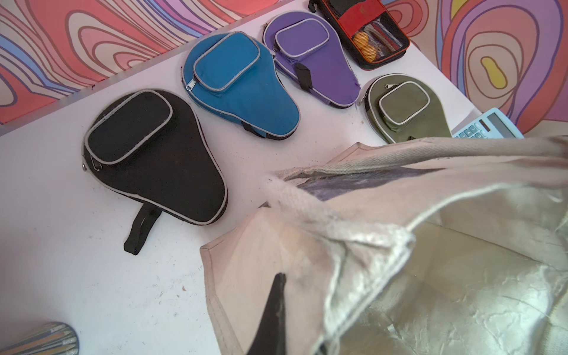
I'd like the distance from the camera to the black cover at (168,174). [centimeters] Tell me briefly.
Depth: 35.0 centimeters.
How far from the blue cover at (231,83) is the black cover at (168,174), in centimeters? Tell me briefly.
approx 20.9 centimeters
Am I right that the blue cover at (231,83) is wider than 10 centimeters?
yes
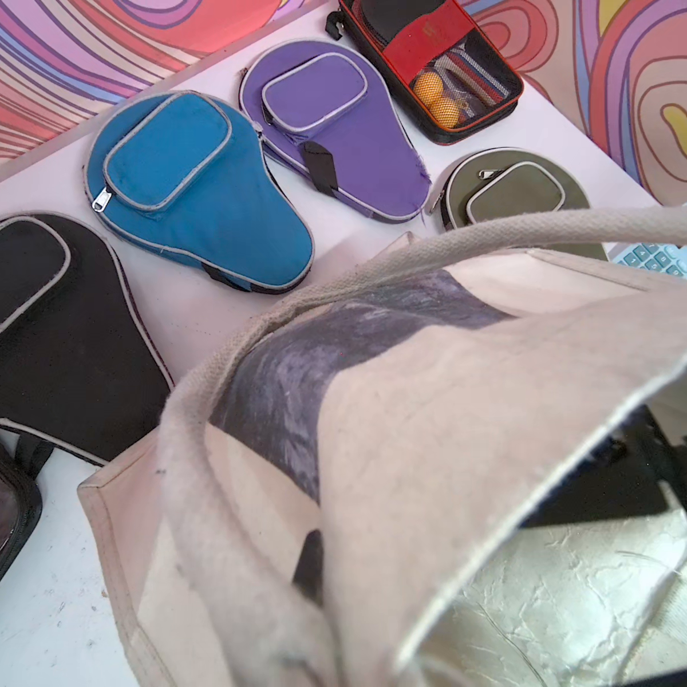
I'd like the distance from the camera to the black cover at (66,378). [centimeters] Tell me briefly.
Depth: 35.6 centimeters.
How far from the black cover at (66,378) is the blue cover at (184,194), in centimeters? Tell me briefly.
approx 21.2 centimeters
